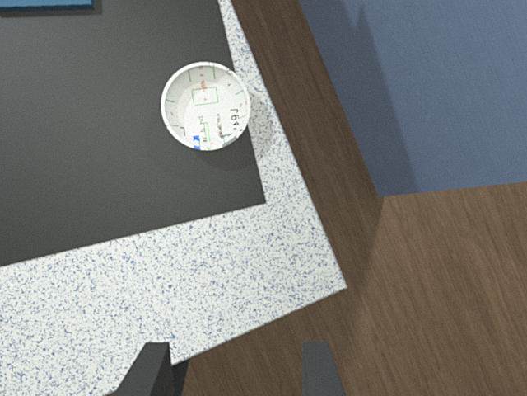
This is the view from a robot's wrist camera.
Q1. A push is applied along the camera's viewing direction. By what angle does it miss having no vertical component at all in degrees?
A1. 84

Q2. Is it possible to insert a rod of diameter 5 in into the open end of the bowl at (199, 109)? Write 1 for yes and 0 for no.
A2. 0

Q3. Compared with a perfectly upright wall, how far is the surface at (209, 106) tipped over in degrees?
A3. 90

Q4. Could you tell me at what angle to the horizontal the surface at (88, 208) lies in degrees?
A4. 0

